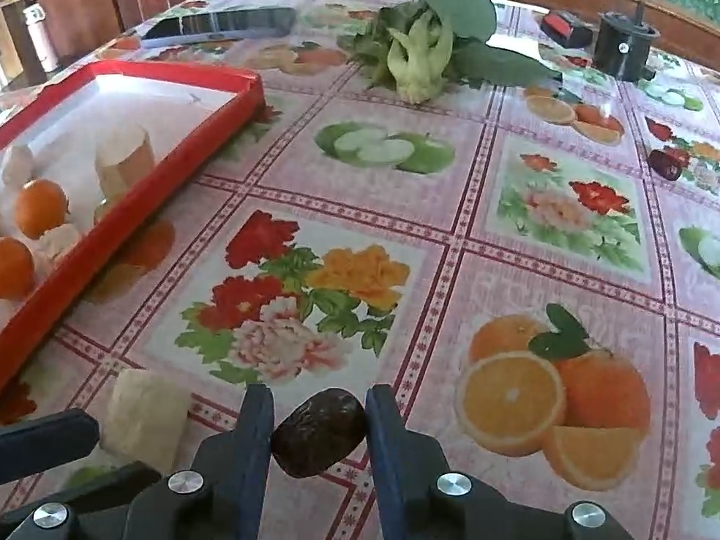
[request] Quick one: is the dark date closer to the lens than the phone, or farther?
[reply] closer
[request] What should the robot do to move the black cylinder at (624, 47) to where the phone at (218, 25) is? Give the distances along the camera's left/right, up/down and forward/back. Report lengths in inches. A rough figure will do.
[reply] 16 left, then 2 up, then 4 forward
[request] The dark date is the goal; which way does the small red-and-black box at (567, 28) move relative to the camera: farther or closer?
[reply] closer
